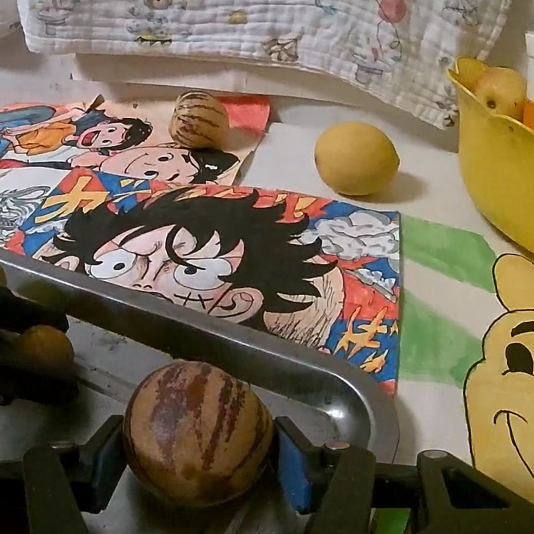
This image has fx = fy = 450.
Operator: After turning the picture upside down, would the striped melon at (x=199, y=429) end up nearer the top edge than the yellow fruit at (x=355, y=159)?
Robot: yes
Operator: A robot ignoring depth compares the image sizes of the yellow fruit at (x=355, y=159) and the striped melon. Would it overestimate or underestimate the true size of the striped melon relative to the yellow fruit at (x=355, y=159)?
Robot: overestimate
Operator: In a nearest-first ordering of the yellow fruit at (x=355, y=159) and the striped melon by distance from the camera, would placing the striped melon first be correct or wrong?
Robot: correct
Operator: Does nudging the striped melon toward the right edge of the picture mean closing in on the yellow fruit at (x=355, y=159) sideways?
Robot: yes
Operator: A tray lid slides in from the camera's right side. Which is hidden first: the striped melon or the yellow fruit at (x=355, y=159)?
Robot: the yellow fruit
